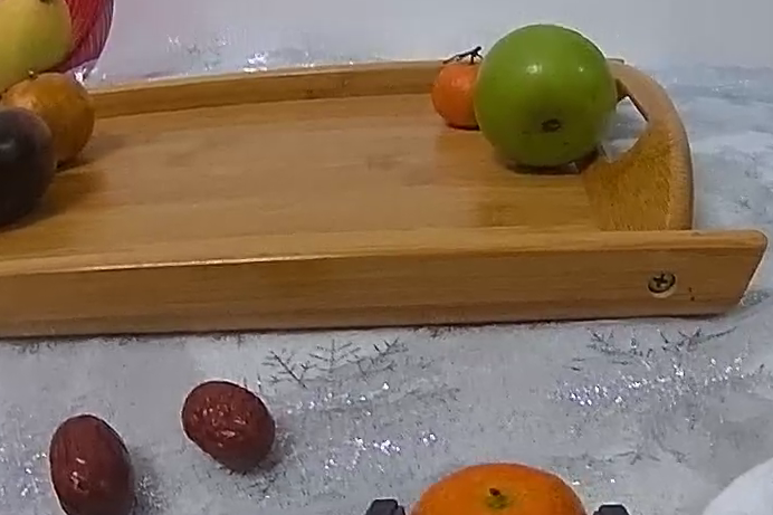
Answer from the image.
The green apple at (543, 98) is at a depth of 12.1in.
